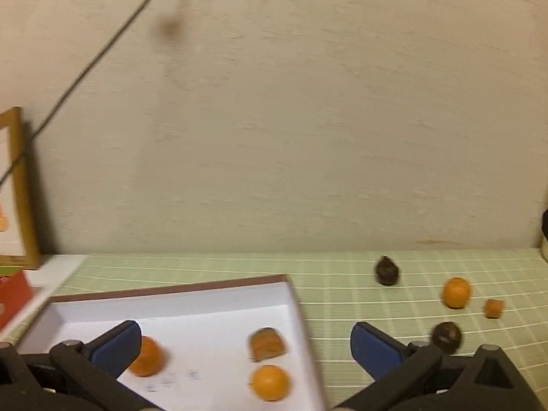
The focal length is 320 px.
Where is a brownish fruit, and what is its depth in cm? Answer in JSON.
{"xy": [266, 343], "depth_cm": 30.7}
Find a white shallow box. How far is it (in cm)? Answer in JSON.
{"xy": [219, 353], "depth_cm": 33.5}
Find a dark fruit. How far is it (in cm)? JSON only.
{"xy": [387, 271], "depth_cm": 41.2}
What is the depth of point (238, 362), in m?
0.32
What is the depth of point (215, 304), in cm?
39.7
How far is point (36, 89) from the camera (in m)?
0.50
